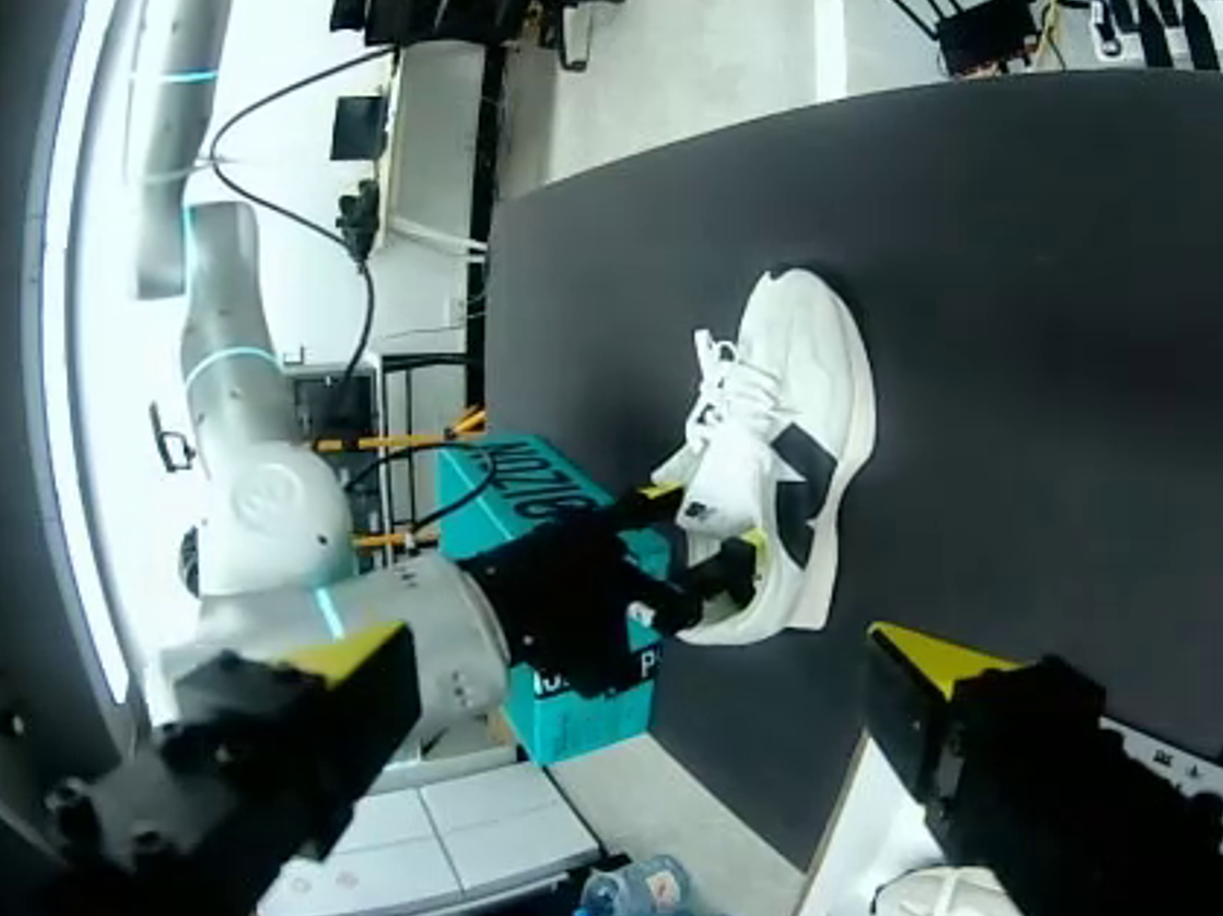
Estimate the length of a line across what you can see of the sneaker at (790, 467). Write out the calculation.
Physical size ≈ 12.1 cm
Edge pixels: (687, 440), (848, 483)
Size in the image = √((848 − 687)² + (483 − 440)²) = 167 px
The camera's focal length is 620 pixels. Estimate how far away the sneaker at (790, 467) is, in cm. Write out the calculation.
Depth = focal length × physical size ÷ size in the image = 620 × 12.1 ÷ 167 = 44.9 cm
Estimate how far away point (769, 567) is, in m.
0.418
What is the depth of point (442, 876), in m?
2.281
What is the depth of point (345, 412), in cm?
281.2
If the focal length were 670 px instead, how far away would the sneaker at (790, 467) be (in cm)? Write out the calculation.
Depth = focal length × physical size ÷ size in the image = 670 × 12.1 ÷ 167 = 48.5 cm
